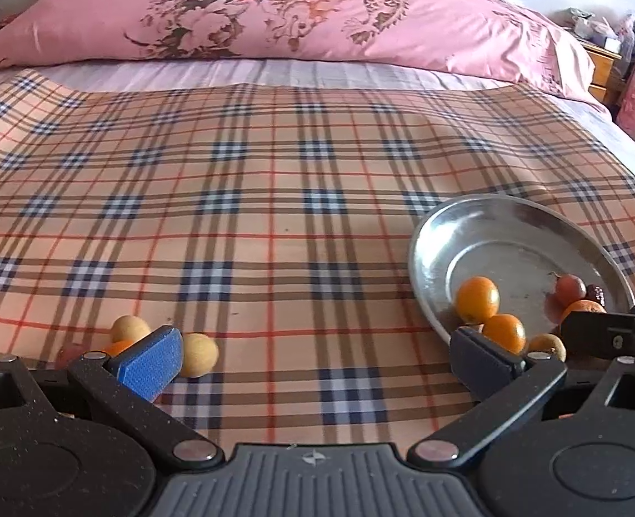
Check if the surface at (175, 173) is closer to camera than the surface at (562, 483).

no

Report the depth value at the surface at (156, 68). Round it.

0.71 meters from the camera.

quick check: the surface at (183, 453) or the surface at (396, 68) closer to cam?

Looks like the surface at (183, 453).

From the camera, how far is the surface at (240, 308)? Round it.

Roughly 0.29 meters.

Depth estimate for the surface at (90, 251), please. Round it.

The surface at (90, 251) sits about 0.32 meters away.

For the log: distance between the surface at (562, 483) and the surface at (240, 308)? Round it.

The distance is about 0.26 meters.

